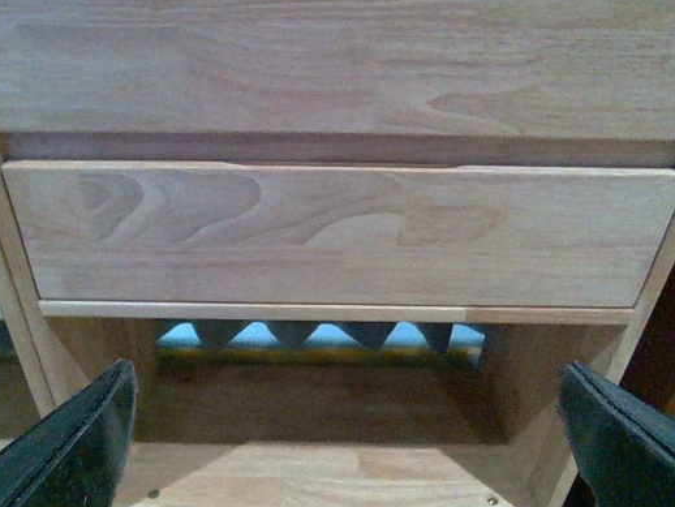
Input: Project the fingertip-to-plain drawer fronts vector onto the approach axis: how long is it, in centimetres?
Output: 32.1 cm
